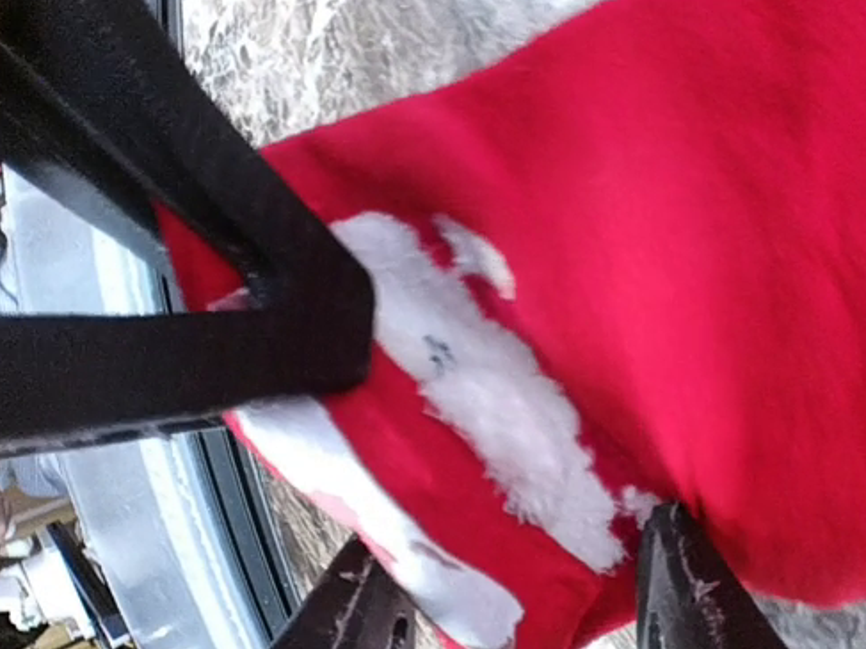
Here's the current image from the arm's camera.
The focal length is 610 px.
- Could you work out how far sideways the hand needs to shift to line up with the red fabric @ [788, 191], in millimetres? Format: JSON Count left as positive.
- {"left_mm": -27}
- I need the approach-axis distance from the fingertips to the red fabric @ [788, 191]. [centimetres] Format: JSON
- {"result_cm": 1.0}
